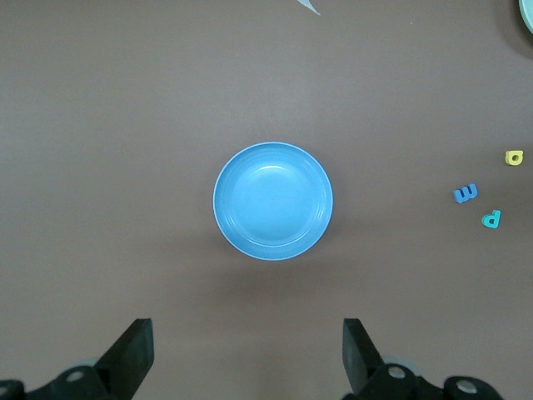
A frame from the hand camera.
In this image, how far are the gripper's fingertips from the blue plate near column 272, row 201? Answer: 392 millimetres
